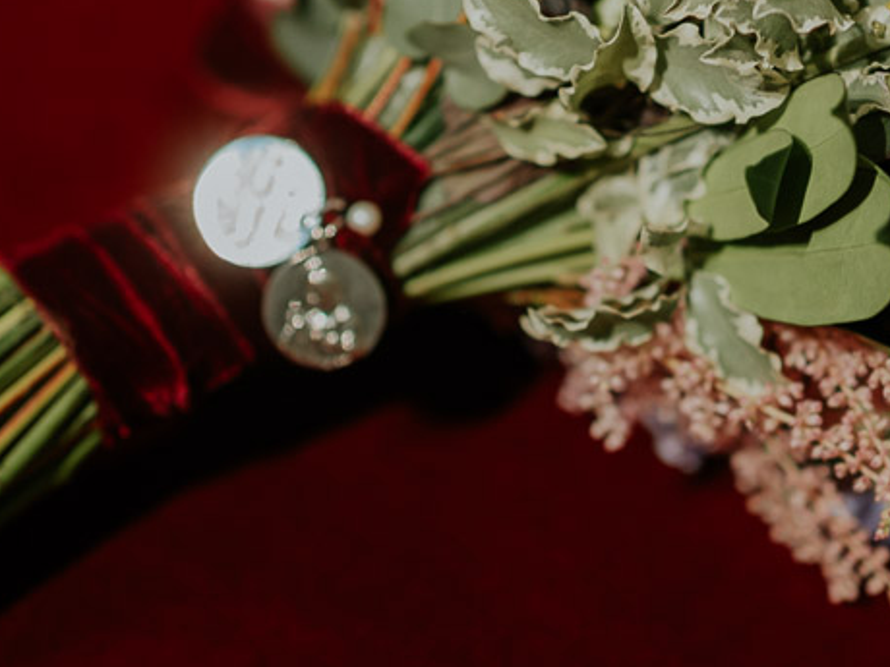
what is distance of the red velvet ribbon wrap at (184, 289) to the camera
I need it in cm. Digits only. 40
